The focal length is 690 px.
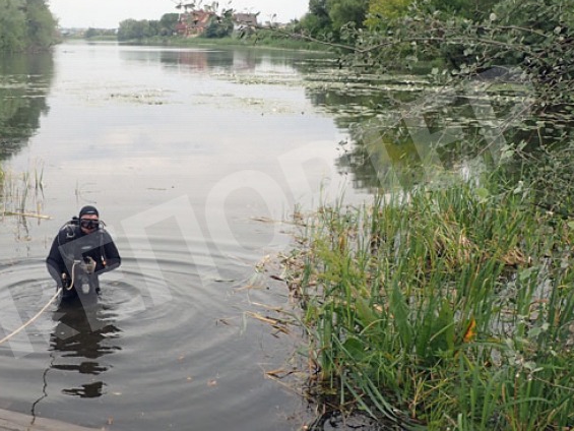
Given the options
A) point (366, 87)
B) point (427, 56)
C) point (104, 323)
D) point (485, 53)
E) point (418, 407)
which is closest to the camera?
point (485, 53)

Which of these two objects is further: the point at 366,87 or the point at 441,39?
the point at 366,87

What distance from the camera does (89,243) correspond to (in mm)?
7232

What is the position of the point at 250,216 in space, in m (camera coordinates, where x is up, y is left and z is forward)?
(-0.01, 0.61, 11.45)

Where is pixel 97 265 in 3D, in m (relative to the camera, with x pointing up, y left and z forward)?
(-0.55, 2.06, 7.35)

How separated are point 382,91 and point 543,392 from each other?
76.0ft

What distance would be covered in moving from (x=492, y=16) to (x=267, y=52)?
76.8 metres

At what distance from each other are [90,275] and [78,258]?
0.80 ft

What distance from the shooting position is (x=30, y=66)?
164 ft

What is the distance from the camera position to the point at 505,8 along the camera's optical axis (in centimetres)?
380

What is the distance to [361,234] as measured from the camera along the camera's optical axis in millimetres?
9827

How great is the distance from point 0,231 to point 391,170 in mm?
5834

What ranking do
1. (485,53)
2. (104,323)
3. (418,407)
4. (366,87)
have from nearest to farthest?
(485,53), (418,407), (104,323), (366,87)

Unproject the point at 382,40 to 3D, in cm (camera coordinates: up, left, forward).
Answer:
(100, -54, 393)

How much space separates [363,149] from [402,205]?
6.60 meters

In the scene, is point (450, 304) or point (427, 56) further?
point (450, 304)

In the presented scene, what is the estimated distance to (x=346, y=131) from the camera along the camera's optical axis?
19666 mm

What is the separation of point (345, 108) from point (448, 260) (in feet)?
55.9

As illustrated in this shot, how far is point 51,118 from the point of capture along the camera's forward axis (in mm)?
22061

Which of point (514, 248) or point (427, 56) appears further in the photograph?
point (514, 248)

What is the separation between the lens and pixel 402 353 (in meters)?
5.24

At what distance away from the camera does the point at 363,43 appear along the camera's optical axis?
399 cm

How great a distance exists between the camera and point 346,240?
837cm
